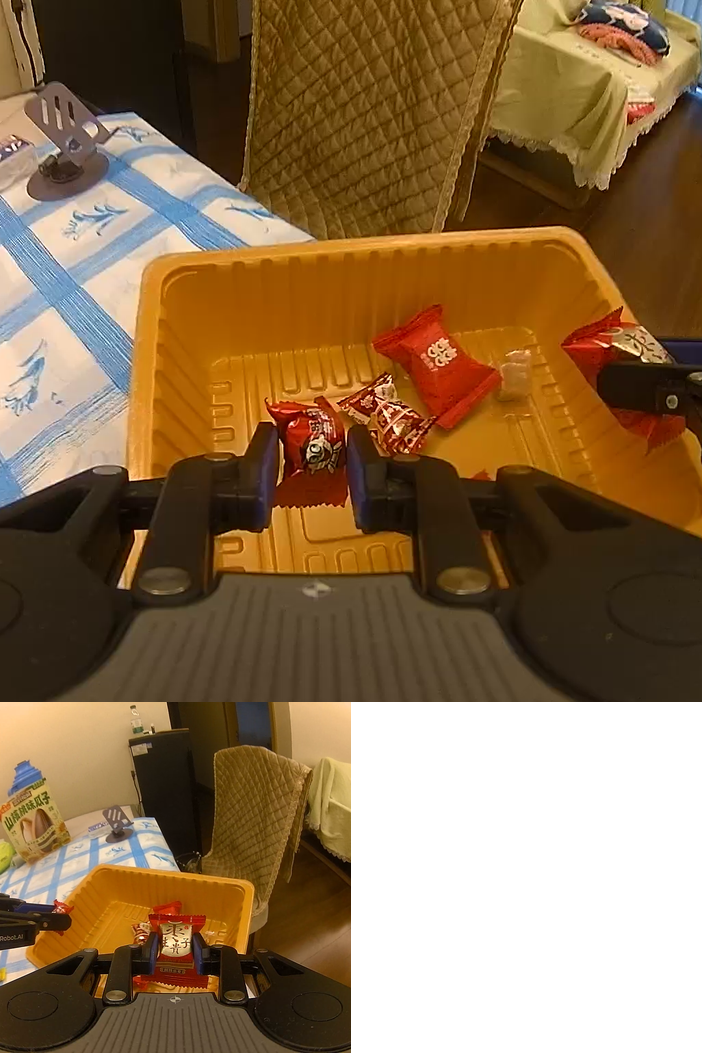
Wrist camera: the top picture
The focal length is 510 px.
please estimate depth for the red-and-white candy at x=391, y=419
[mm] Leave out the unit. 273
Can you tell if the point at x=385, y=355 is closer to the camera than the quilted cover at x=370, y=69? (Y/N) Y
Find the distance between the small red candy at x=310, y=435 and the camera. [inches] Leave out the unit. 5.8
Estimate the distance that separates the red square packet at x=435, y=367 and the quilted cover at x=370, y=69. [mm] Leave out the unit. 556
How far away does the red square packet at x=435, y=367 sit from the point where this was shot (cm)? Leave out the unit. 28.6
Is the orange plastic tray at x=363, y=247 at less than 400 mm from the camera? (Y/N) Y
